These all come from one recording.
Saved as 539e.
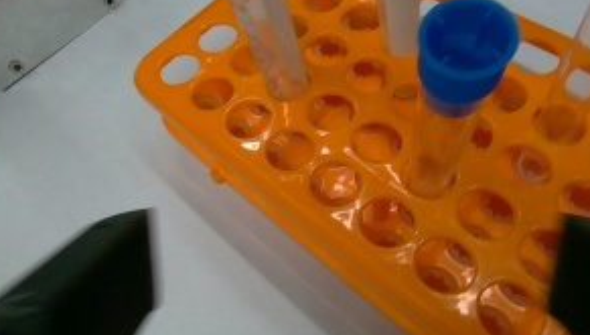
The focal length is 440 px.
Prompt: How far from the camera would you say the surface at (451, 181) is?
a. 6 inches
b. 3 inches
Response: a

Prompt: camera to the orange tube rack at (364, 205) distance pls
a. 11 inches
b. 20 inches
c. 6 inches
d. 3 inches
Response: c

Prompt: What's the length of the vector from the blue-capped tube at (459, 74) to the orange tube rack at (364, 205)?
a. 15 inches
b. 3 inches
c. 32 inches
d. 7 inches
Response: b

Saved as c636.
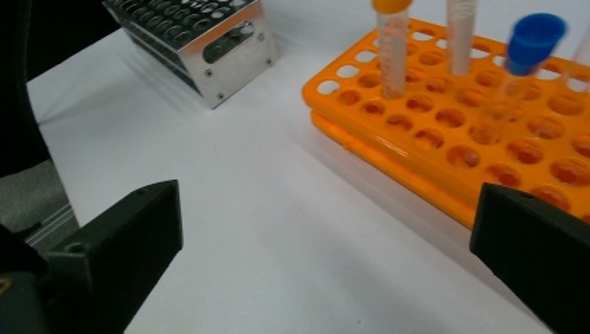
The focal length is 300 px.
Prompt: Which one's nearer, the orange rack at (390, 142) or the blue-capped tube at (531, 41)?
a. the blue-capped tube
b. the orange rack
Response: a

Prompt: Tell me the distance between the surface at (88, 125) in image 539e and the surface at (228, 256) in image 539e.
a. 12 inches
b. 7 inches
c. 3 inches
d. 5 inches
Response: d

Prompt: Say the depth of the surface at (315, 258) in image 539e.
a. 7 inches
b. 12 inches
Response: a

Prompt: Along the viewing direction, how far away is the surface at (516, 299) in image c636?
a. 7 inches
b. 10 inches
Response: a

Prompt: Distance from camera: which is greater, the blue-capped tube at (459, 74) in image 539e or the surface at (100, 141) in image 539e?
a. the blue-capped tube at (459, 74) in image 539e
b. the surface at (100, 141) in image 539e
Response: b

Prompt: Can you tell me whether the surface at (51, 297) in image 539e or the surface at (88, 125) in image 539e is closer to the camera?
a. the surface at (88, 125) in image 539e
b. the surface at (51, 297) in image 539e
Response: b

